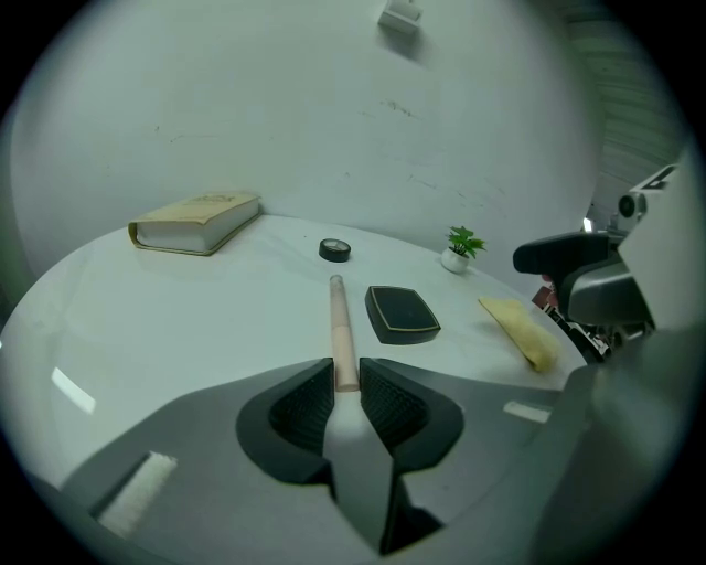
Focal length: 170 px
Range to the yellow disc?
Not in frame
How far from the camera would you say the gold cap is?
Can't see any gold cap
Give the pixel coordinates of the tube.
(340, 330)
